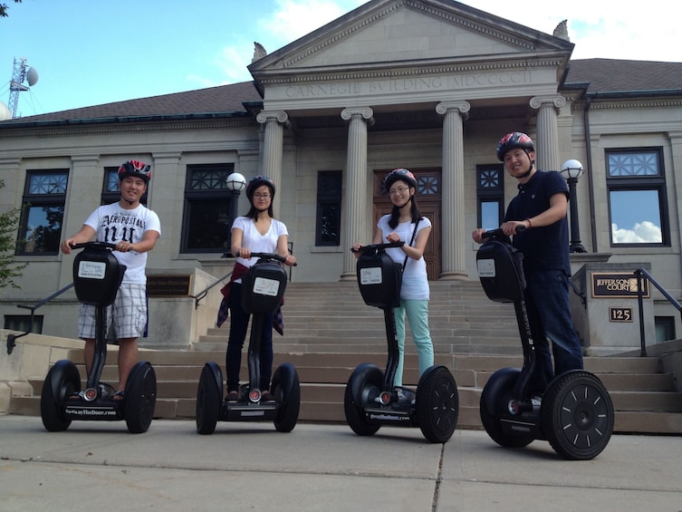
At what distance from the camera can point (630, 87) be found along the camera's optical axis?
19.8m

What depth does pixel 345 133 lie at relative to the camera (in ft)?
68.4

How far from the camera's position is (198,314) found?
37.6 ft

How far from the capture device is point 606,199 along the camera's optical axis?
18969mm

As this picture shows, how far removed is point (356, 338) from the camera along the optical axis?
11039 mm

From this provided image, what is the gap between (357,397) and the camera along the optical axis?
455 cm

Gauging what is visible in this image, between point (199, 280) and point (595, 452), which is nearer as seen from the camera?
point (595, 452)

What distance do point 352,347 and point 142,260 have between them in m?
5.55

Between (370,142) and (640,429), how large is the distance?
15954 millimetres

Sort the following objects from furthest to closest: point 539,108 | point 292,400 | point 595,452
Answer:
1. point 539,108
2. point 292,400
3. point 595,452

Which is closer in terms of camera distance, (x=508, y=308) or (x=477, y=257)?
(x=477, y=257)

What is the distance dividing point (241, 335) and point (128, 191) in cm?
152

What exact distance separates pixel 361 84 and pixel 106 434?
15.6 metres

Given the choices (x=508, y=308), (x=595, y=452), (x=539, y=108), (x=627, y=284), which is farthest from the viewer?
(x=539, y=108)

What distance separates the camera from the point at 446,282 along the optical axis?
1542 centimetres

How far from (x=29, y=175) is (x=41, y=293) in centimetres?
489

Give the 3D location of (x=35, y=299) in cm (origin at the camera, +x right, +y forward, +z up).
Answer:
(-1056, 2102, -150)

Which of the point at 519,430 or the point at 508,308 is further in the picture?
the point at 508,308

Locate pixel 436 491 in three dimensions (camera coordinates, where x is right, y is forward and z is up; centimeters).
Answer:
(43, 271, -105)

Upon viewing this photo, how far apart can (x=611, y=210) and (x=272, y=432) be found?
1723 cm

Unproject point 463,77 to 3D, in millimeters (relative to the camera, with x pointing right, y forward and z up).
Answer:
(3618, 17969, 5280)

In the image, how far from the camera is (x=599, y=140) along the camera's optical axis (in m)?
19.3

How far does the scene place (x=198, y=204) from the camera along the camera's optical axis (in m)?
21.7
